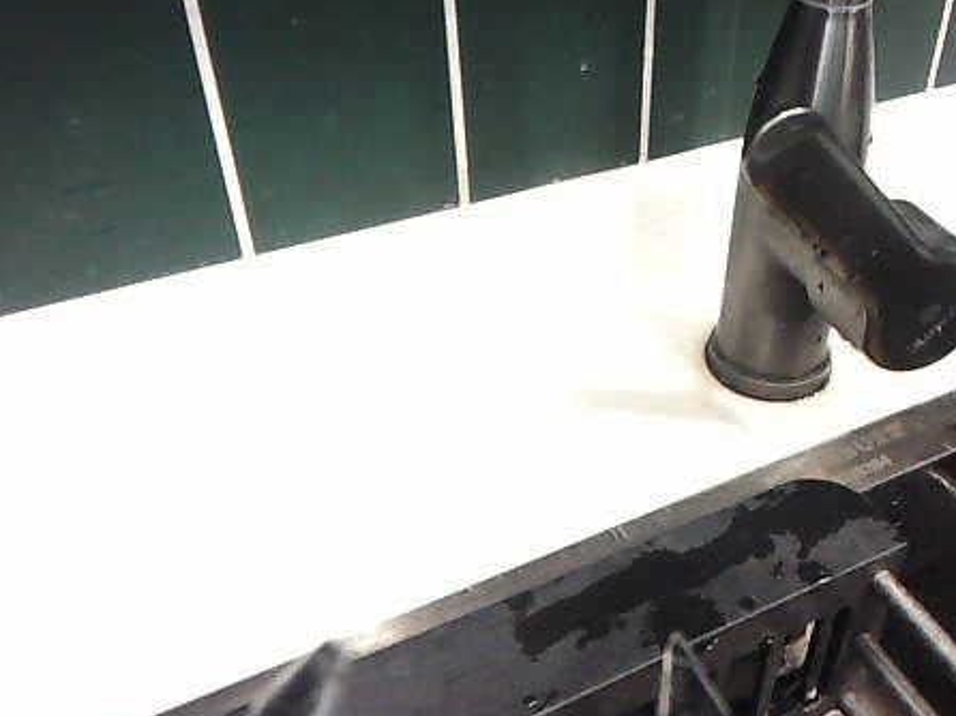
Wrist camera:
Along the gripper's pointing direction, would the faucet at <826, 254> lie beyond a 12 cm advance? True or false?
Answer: true
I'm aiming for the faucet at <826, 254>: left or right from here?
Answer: My answer: right.
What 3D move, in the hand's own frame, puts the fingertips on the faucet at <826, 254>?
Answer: It's 6.7 cm to the right, 3.5 cm down and 16.2 cm forward in the gripper's frame.
